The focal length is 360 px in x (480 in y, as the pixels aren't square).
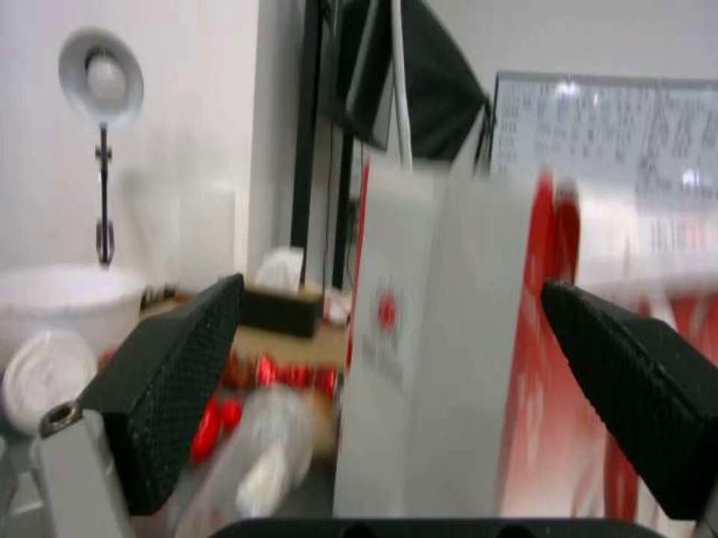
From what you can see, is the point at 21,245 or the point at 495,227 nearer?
the point at 495,227

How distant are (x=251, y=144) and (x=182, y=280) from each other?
0.321 metres

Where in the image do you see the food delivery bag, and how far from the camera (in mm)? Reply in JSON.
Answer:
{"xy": [441, 328], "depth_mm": 215}

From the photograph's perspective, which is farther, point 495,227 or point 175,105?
point 175,105

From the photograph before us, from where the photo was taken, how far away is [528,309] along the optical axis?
17.2 cm

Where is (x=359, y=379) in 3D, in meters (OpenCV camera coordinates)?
(-0.002, 0.064, 0.292)

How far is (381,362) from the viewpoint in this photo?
266mm

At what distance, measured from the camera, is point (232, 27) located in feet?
2.559

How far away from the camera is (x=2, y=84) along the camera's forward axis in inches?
36.97

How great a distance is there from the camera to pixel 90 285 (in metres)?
0.660

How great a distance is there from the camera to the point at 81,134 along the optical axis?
91.4 centimetres

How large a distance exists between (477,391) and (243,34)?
2.593ft

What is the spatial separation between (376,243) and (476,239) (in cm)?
8.9

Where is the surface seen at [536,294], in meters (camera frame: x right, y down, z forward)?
(0.081, 0.008, 0.169)

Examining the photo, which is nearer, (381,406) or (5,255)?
(381,406)

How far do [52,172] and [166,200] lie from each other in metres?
0.345

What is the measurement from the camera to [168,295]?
85.7 cm

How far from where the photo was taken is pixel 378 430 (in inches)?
10.66
